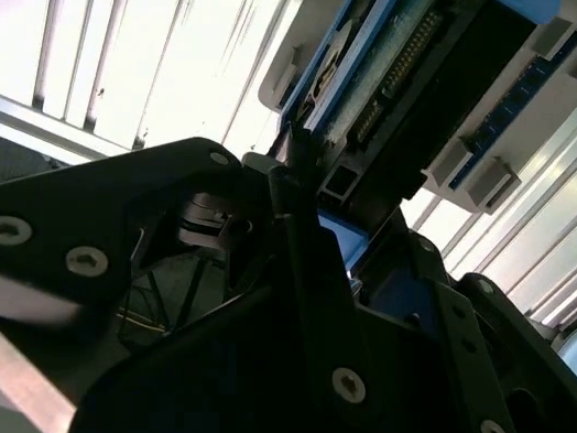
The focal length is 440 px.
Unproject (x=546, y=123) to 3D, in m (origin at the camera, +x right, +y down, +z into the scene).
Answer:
(0.192, -0.069, 0.313)

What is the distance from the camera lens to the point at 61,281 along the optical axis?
64 millimetres

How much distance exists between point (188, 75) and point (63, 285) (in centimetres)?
28.3

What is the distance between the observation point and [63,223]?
7.3 cm

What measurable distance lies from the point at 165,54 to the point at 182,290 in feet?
4.28

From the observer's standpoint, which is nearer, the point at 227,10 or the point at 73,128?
the point at 227,10

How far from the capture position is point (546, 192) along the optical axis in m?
0.35

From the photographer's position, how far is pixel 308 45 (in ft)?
0.96

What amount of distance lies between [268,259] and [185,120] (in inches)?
10.60

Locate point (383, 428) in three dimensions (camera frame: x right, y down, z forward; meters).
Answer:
(0.015, 0.033, 0.068)

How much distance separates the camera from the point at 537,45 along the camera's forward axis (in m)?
0.28

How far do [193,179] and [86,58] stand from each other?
0.28 m

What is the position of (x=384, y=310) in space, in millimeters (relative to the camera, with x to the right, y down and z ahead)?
(25, 24, 115)

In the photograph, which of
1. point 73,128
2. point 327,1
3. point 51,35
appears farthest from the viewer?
point 73,128

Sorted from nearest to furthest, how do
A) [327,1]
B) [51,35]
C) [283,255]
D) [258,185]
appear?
1. [283,255]
2. [258,185]
3. [327,1]
4. [51,35]

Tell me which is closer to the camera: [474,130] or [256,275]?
[256,275]

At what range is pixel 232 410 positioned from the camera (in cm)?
6.3

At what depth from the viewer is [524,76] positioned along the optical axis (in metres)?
0.29

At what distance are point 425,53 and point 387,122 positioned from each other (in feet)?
0.06

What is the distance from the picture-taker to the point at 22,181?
7.7 centimetres

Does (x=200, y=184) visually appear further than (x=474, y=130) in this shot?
No

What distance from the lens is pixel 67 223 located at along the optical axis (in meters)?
0.07

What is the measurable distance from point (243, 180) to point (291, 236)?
0.03m
